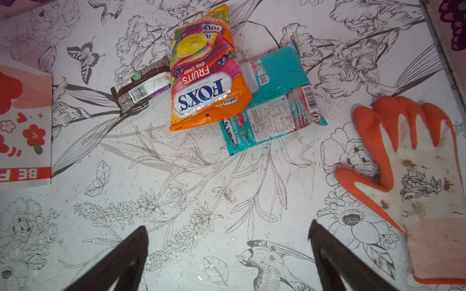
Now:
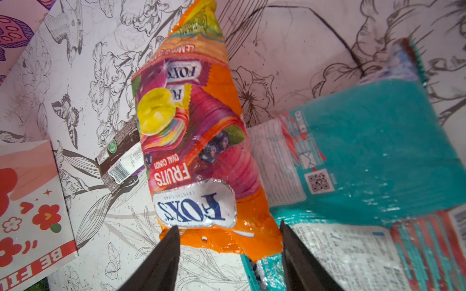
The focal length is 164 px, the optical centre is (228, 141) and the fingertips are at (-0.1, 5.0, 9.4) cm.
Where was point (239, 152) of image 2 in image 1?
[235, 61]
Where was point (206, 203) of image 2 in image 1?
[216, 85]
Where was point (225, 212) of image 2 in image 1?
[225, 87]
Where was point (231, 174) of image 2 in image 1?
[230, 69]
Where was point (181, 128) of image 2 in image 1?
[208, 49]
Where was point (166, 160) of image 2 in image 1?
[195, 67]
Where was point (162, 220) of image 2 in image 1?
[177, 111]
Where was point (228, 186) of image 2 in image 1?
[228, 75]
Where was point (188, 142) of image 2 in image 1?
[211, 56]
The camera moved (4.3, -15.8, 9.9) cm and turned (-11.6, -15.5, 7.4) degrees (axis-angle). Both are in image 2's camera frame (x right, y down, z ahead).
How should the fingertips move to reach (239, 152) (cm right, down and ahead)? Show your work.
In image 1: (235, 61)
Lens distortion: small, but non-square pixels can throw off triangulation
Depth by eye ~ 9.6 cm
Right of the camera = (x - centre x) * depth / focal length = (239 - 228) * 9.6 / 164 = 0.6 cm
Down from the camera = (y - centre y) * depth / focal length = (152 - 141) * 9.6 / 164 = 0.6 cm
Offset = (right, down, depth) - fingertips = (0.6, 0.6, 9.6) - (-0.1, 5.0, 9.4) = (0.7, -4.4, 0.2) cm
Between the fingers? no
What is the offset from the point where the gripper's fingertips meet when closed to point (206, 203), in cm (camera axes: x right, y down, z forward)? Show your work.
In image 1: (216, 85)
Lens distortion: small
Corrected for the turn = (216, 85) rotated by (11.6, 15.5, -7.4) degrees = (252, 43)
Parallax in y = 43 - 203 = -160 px
Pixels from centre = 43 - 141 = -98 px
Depth = (focal length * move down - pixels from centre * move ahead) / parallax = (164 * (-15.8) - (-98) * 9.9) / (-160) = (-2591.2 - (-970.2)) / (-160) = -1621 / (-160) = 10.1 cm
Right of the camera ~ -1.3 cm
Down from the camera ~ 3.6 cm
Offset = (right, down, depth) - fingertips = (-1.3, 3.6, 10.1) - (-0.1, 5.0, 9.4) = (-1.2, -1.4, 0.7) cm
Between the fingers? maybe
